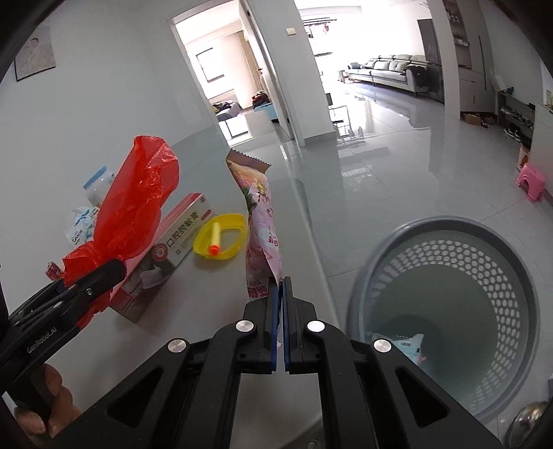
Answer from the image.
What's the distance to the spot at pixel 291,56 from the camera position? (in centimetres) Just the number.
153.6
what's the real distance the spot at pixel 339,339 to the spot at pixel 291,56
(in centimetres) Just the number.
233.4
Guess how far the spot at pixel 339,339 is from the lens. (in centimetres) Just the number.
6.9
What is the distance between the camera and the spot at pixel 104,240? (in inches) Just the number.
4.9
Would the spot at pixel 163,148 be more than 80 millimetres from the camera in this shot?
Yes.
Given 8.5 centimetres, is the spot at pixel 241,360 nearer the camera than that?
Yes.
